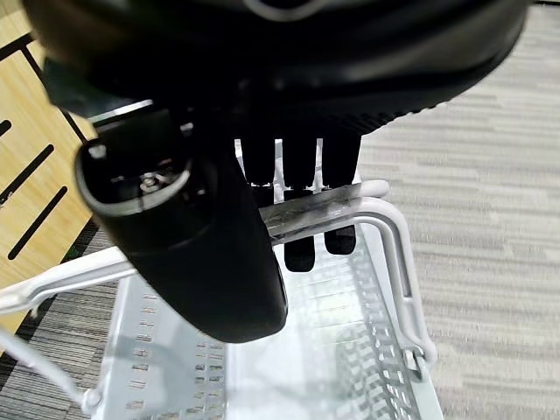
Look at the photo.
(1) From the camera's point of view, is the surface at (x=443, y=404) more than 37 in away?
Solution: no
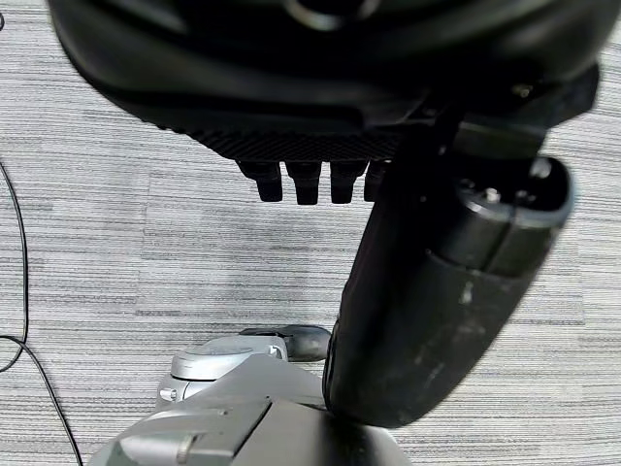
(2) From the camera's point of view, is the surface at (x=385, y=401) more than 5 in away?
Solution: no
